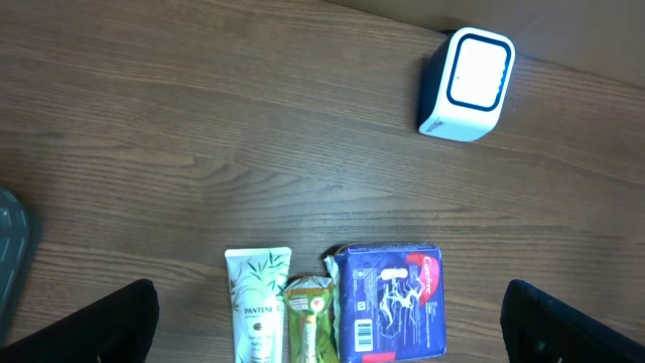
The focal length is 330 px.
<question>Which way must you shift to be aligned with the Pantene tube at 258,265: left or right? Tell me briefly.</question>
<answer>Left, judging by the image.</answer>
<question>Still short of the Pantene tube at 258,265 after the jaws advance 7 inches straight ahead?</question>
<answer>yes</answer>
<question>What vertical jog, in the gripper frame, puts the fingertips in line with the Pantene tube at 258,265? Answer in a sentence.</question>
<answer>It's 7.1 inches down.</answer>
